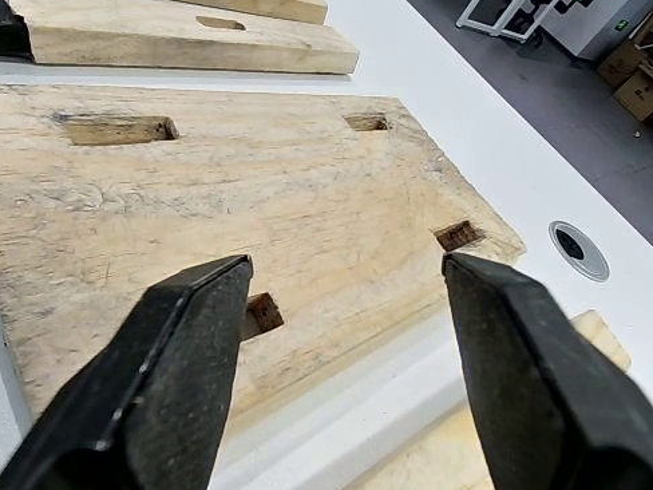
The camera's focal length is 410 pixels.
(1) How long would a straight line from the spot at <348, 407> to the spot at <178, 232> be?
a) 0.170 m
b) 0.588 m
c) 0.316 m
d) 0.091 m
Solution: d
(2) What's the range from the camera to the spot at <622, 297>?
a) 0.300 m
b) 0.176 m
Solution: a
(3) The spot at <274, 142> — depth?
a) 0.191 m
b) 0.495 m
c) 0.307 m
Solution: a
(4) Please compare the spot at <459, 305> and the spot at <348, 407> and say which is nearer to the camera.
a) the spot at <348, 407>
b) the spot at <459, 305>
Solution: b
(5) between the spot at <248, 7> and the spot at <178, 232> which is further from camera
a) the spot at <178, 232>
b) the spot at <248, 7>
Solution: b
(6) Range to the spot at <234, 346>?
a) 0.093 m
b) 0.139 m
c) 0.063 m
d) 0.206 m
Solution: a
